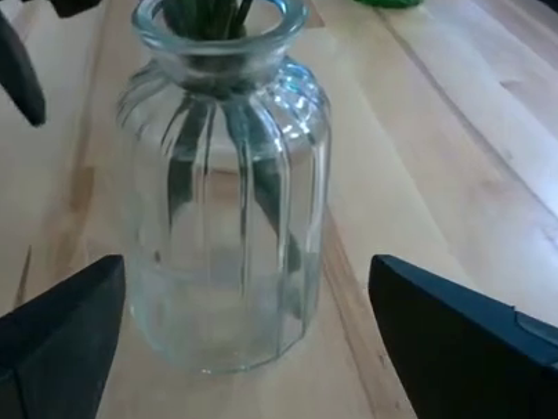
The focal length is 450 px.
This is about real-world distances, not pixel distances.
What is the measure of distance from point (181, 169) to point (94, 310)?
3.7cm

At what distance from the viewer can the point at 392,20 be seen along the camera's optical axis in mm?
358

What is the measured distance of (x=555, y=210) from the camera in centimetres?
22.2

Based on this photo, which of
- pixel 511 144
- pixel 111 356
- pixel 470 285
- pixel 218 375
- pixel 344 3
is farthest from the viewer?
pixel 344 3

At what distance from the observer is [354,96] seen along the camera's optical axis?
0.278 meters

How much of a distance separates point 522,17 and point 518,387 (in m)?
0.383

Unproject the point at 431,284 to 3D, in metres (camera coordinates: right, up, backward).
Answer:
(0.029, -0.014, -0.092)

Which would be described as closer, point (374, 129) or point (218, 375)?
point (218, 375)

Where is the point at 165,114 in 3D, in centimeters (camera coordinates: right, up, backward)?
(-2.5, 2.1, -9.7)

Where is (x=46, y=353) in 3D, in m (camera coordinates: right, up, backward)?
(-0.034, -0.021, -0.062)

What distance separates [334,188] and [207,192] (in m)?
0.122

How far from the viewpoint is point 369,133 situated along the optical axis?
25.2cm

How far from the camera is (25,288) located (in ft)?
0.535

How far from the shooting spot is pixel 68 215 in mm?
191

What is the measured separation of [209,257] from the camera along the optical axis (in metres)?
0.119

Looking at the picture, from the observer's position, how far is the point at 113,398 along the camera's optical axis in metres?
0.140

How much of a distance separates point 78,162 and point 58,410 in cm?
17.3

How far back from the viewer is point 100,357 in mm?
84

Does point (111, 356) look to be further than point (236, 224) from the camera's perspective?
No

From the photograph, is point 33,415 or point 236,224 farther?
point 236,224

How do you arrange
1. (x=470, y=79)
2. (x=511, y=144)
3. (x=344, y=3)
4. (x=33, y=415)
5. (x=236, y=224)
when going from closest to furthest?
(x=33, y=415) < (x=236, y=224) < (x=511, y=144) < (x=470, y=79) < (x=344, y=3)

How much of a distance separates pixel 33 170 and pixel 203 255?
13.9 cm
